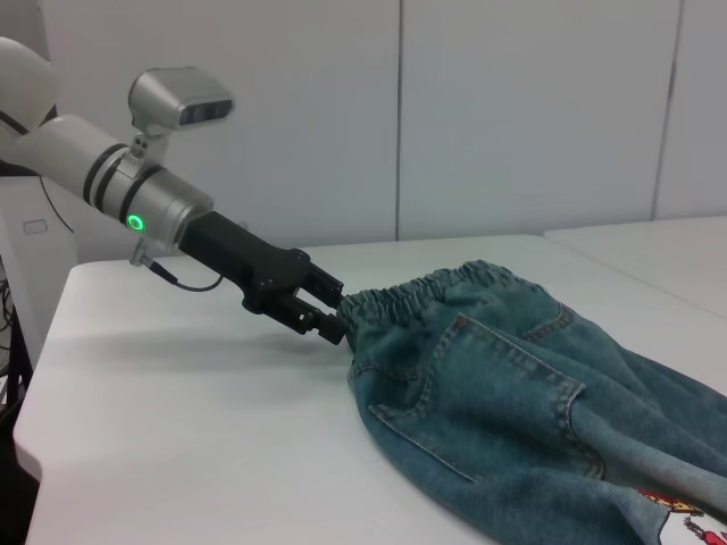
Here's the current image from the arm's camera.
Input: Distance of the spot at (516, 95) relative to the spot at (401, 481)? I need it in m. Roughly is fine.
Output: 0.64 m.
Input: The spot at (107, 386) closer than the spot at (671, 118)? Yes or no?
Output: Yes.
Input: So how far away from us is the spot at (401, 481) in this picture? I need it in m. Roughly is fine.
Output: 0.40 m.
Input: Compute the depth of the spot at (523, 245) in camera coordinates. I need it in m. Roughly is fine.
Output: 0.91 m.
